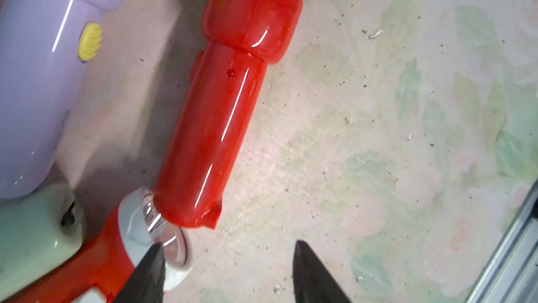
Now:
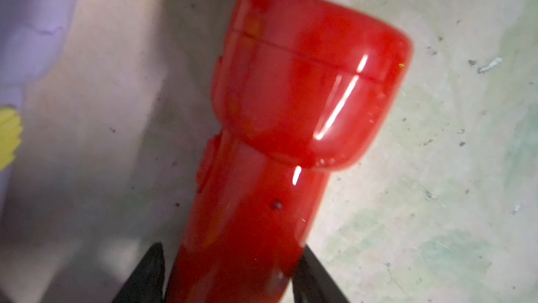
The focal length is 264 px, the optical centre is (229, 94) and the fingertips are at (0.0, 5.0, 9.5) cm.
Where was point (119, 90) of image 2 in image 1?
[147, 34]
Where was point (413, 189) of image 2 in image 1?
[335, 116]
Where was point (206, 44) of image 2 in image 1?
[199, 9]
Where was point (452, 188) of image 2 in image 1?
[362, 117]
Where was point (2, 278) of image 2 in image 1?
[62, 161]
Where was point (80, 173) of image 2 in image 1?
[119, 87]
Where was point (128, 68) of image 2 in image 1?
[153, 21]
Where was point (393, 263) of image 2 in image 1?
[327, 172]
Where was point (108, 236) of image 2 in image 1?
[133, 134]
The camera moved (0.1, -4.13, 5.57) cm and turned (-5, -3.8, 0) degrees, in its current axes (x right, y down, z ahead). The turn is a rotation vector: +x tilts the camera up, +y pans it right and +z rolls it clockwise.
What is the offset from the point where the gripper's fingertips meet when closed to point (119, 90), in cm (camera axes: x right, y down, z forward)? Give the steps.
In image 1: (147, 34)
Lens distortion: small
Without the rotation = (147, 34) rotated by (5, 3.8, 0) degrees = (164, 11)
Shift in y = 11 - 90 = -79 px
Pixels from centre = 11 - 94 = -83 px
Depth = (focal length · move down - pixels from centre · move ahead) / shift = (264 · (-4.13) - (-83) · 5.57) / (-79) = (-1090.32 - (-462.31)) / (-79) = -628.01 / (-79) = 7.9 cm
Right of the camera = (x - centre x) · depth / focal length = (119 - 229) · 7.9 / 264 = -3.3 cm
Down from the camera = (y - centre y) · depth / focal length = (90 - 94) · 7.9 / 264 = -0.1 cm
Offset = (right, down, depth) - fingertips = (-3.3, -0.1, 7.9) - (0.0, 5.0, 9.5) = (-3.3, -5.1, -1.6) cm
Between the fingers? no
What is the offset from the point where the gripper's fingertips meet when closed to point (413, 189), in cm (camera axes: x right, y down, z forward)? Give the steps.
In image 1: (335, 116)
Lens distortion: small
Without the rotation = (335, 116) rotated by (5, 3.8, 0) degrees = (356, 93)
Shift in y = 93 - 189 = -96 px
Pixels from centre = 93 - 94 = -1 px
Depth = (focal length · move down - pixels from centre · move ahead) / shift = (264 · (-4.13) - (-1) · 5.57) / (-96) = (-1090.32 - (-5.57)) / (-96) = -1084.75 / (-96) = 11.3 cm
Right of the camera ≈ 7.9 cm
Down from the camera ≈ 3.7 cm
Offset = (right, down, depth) - fingertips = (7.9, 3.7, 11.3) - (0.0, 5.0, 9.5) = (7.9, -1.3, 1.8) cm
Between the fingers? no
